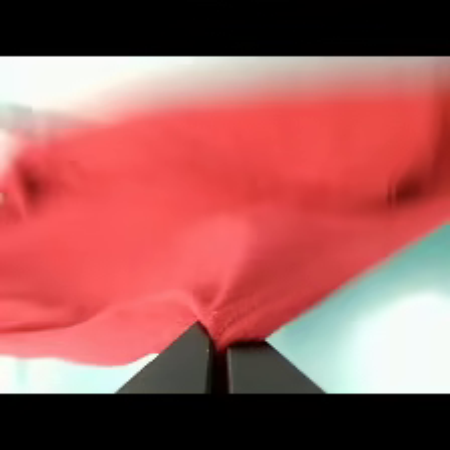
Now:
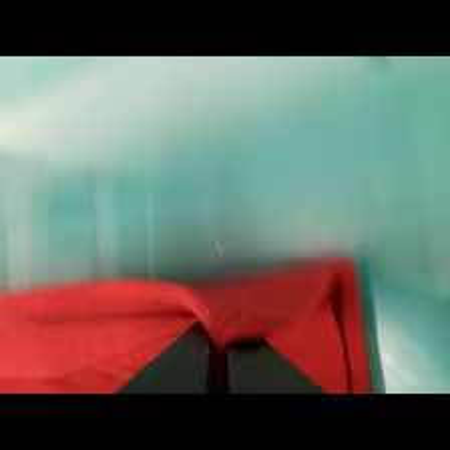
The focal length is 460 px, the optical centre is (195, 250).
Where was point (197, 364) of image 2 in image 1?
on the gripper
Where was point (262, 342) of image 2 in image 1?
on the gripper
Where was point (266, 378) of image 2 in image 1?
on the gripper
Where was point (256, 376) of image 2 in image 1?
on the gripper
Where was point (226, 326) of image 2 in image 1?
on the gripper
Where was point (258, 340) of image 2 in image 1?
on the gripper
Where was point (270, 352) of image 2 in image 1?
on the gripper
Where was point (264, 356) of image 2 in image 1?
on the gripper
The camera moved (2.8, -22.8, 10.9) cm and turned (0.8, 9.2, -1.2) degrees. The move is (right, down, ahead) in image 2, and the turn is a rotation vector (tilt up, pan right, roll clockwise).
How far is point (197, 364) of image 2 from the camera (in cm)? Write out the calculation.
Match in image 1: it moves with the camera, so can't triangulate
Depth by eye ≈ 12.1 cm
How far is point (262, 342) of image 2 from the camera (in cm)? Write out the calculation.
Match in image 1: it moves with the camera, so can't triangulate
Depth by eye ≈ 13.5 cm
